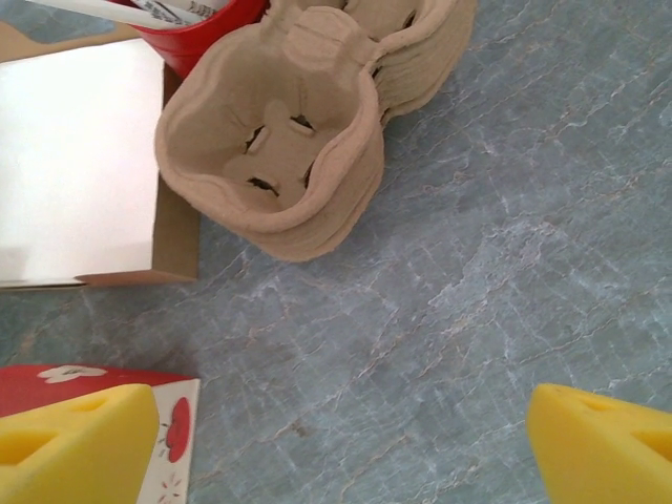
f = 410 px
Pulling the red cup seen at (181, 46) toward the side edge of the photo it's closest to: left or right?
left
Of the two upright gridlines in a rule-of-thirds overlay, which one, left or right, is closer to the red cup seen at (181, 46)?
left
